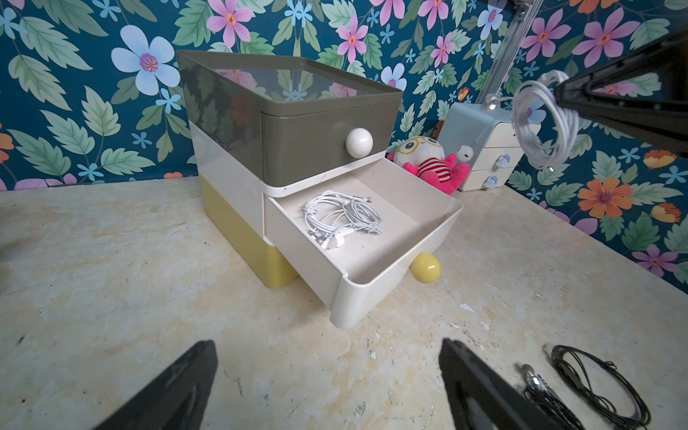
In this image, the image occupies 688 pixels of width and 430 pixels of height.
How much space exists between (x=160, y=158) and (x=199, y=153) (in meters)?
0.210

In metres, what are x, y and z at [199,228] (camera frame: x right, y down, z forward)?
(-0.209, 0.018, 0.378)

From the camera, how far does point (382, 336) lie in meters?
0.288

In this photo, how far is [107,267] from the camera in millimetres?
303

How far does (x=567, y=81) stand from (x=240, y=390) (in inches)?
13.70

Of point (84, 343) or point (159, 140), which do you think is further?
point (159, 140)

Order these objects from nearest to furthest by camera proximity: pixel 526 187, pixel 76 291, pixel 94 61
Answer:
1. pixel 76 291
2. pixel 94 61
3. pixel 526 187

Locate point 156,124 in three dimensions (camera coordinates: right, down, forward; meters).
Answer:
(-0.321, -0.156, 0.437)

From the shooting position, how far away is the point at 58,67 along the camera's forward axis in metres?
0.350

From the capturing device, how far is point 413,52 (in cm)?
57.7

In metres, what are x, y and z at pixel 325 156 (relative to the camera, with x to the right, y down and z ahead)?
(-0.008, -0.057, 0.243)

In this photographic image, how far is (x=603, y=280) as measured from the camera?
17.26 inches

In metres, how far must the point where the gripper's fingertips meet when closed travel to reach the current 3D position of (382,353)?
0.210

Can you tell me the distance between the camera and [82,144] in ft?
1.342

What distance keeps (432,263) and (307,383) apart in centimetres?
16.5

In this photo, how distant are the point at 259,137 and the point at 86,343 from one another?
25.6 cm

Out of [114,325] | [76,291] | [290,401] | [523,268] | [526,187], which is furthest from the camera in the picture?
[526,187]

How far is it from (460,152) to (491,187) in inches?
5.76

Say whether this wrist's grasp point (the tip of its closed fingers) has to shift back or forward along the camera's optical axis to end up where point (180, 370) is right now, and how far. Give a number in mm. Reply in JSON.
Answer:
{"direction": "back", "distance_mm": 17}

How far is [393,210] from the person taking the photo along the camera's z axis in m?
0.325

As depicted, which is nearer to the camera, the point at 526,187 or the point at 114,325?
the point at 114,325

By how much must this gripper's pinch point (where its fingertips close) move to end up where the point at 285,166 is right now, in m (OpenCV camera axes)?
(-0.042, -0.092, 0.120)

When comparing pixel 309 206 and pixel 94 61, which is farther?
pixel 94 61

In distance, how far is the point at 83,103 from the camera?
0.382 m

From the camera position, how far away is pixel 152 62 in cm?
39.1

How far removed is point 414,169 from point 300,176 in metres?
0.396

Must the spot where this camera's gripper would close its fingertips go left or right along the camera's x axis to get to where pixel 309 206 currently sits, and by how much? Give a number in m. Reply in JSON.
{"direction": "left", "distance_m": 0.027}
